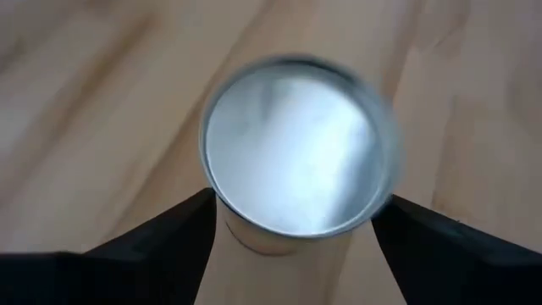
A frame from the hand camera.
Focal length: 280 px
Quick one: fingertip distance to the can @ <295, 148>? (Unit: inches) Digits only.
1.0

